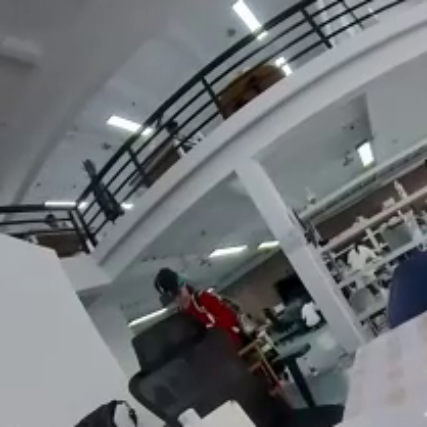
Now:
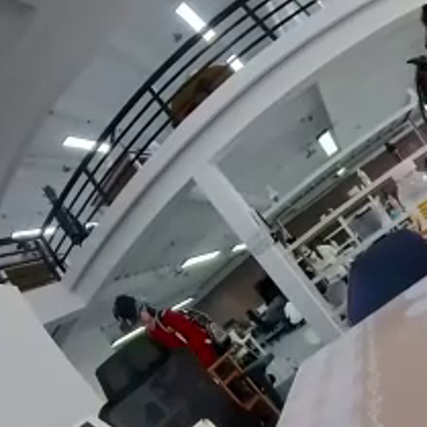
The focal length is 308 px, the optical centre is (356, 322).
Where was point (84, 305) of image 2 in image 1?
[110, 281]
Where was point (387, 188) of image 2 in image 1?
[417, 205]
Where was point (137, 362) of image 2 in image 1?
[172, 337]
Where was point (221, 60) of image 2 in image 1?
[273, 61]
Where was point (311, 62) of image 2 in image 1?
[363, 73]
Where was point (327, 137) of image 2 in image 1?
[367, 148]
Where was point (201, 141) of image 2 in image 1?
[247, 137]
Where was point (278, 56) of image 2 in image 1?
[332, 63]
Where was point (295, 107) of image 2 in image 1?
[341, 114]
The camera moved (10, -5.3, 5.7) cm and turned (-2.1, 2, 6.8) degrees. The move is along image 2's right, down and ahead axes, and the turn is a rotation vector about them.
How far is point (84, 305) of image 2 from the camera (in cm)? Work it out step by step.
Match in image 1: (110, 281)
Lens distortion: too large to triangulate
Estimated depth ~ 307.0 cm
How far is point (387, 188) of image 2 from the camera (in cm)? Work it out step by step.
Match in image 1: (417, 205)
Lens distortion: too large to triangulate
Estimated depth ~ 291.8 cm
